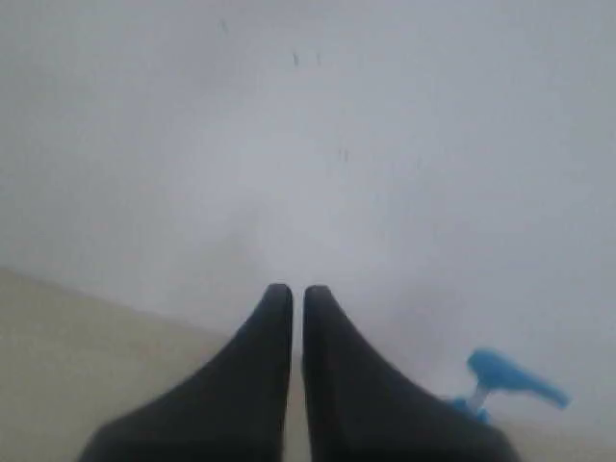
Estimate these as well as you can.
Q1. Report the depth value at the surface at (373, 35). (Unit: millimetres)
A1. It's roughly 580 mm from the lens.

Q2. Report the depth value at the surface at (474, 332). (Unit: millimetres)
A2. It's roughly 681 mm from the lens.

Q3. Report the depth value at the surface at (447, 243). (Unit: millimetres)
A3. It's roughly 642 mm from the lens.

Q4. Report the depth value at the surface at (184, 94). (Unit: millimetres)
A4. It's roughly 586 mm from the lens.

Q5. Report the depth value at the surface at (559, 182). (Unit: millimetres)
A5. It's roughly 612 mm from the lens.

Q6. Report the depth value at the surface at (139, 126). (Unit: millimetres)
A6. It's roughly 592 mm from the lens.

